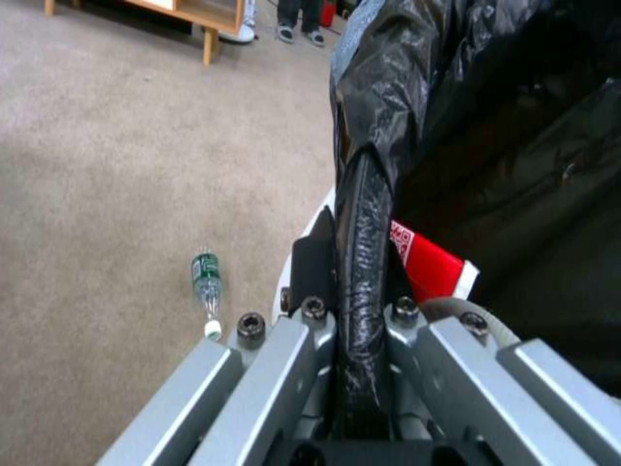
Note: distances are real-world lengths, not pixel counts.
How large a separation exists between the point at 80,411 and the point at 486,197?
621 millimetres

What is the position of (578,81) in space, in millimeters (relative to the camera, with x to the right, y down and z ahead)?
(154, -63, 177)

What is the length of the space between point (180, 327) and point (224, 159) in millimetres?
547

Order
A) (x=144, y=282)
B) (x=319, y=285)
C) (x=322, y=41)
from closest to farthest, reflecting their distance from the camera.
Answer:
(x=319, y=285), (x=144, y=282), (x=322, y=41)

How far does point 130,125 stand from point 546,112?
1.159 meters

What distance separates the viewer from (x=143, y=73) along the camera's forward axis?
52.18 inches

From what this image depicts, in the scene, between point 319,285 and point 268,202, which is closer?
point 319,285

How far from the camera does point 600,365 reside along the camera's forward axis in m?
0.183

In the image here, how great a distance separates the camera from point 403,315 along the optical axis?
92 mm

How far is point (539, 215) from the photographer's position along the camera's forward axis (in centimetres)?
19.5

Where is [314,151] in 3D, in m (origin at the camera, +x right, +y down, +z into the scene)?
(0.025, -0.241, 1.294)

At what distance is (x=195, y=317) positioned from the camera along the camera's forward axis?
2.206 ft

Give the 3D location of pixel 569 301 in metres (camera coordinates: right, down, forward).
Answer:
(0.161, 0.033, 0.192)

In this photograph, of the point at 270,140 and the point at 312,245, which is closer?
the point at 312,245

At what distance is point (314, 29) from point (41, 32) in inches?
67.35

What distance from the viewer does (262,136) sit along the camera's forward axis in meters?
1.259

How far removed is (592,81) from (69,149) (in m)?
1.114

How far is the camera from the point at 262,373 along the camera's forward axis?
2.95 inches

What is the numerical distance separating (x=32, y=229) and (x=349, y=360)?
2.867 ft

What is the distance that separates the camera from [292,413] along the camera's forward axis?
0.257 feet

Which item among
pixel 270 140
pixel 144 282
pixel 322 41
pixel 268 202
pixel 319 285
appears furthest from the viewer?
pixel 322 41

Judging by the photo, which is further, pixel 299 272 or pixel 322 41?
pixel 322 41

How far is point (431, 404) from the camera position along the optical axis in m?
0.083
